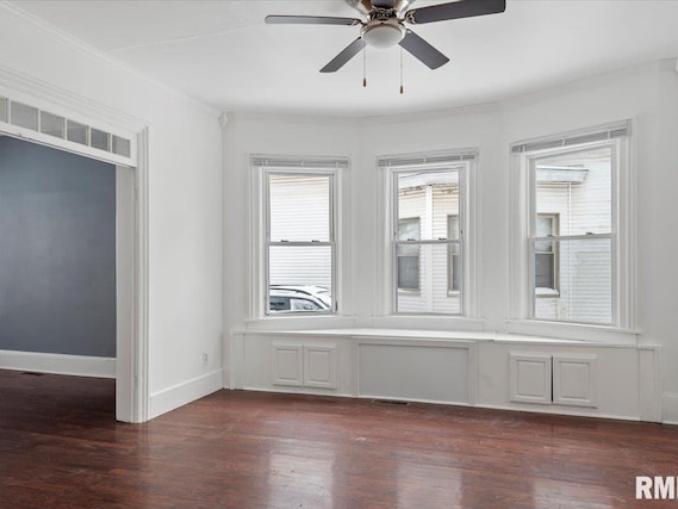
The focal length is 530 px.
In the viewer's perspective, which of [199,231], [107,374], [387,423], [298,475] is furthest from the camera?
[107,374]

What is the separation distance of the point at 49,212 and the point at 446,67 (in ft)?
16.0

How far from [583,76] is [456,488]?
3.42m

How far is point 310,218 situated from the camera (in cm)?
552

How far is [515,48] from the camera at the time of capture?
3.78 meters

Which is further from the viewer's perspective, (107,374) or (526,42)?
(107,374)

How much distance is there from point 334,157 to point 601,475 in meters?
3.67

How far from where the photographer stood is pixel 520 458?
3.42 meters

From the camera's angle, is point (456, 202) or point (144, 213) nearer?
point (144, 213)

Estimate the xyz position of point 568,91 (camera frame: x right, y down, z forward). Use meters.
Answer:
(2.00, -1.42, 4.54)

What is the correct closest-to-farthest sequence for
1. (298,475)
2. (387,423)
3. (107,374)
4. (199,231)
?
(298,475) < (387,423) < (199,231) < (107,374)

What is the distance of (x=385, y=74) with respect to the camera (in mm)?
4305

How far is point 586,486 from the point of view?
9.77 feet

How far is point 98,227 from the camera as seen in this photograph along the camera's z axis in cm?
609

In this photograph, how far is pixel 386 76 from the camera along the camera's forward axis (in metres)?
4.36

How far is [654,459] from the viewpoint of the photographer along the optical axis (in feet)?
11.0

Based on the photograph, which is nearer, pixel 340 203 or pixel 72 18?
pixel 72 18

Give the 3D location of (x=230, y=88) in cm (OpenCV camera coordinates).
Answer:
(-95, -145, 464)

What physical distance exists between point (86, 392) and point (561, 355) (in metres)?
4.51

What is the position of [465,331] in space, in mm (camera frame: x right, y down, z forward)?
(1208, 740, 5023)

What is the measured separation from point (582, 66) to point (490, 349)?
245 centimetres

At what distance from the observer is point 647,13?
10.7ft

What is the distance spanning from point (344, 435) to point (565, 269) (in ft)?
8.02
